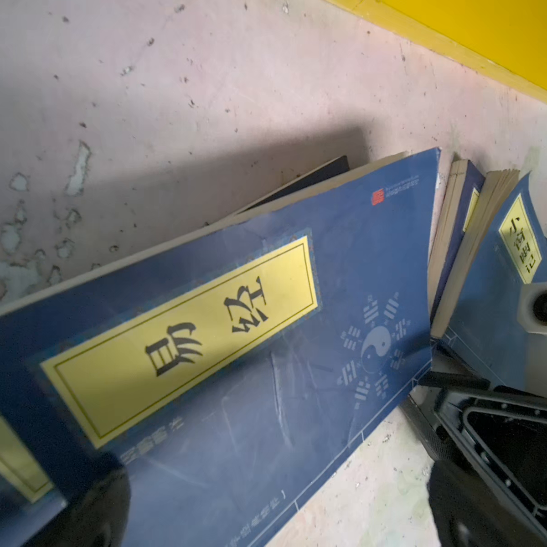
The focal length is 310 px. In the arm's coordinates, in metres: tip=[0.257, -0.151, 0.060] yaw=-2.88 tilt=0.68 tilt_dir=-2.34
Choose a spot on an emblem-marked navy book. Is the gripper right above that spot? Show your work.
Emblem-marked navy book: at (224, 358)
Going straight down, the gripper lands at: (232, 434)
Offset right in the picture ≈ -0.004 m
Offset up in the picture ≈ 0.030 m
Picture right, in the arm's axes = (cos(yaw), sin(yaw)) = (cos(-2.88), sin(-2.88)) = (-0.966, -0.259)
Picture up, in the arm's axes = (-sin(yaw), cos(yaw)) = (0.259, -0.966)
Move = offset right * picture right + offset up * picture up = -0.004 * (-0.966, -0.259) + 0.030 * (0.259, -0.966) = (0.012, -0.028) m
Goal = tip + move = (0.257, -0.151) + (0.012, -0.028) = (0.269, -0.179) m
Distance to move = sqrt(0.012^2 + (-0.028)^2) = 0.030 m
Lined up (within 0.02 m)? 0.030 >= 0.02, so no
